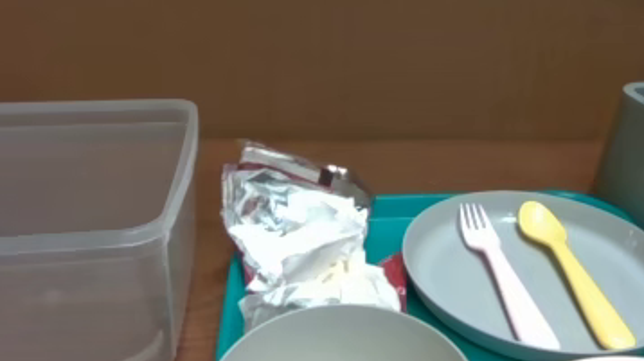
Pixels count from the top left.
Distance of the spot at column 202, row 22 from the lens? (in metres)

0.587

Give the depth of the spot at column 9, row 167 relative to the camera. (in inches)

16.9

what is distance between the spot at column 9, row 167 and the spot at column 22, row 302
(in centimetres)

17.9

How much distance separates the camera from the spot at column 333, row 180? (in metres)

0.401

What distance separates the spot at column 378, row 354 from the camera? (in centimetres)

29.6

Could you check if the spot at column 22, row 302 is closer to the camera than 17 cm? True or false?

False.

